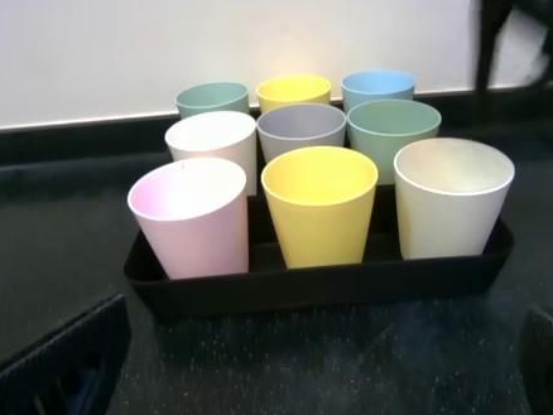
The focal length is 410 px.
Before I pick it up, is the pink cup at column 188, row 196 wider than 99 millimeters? No
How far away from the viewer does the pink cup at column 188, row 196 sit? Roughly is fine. About 30 centimeters
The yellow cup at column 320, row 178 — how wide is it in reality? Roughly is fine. About 7 centimeters
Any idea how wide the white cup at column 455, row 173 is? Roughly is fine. About 7 centimeters
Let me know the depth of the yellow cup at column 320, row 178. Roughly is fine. About 31 centimeters
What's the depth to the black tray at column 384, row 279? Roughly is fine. About 27 centimeters
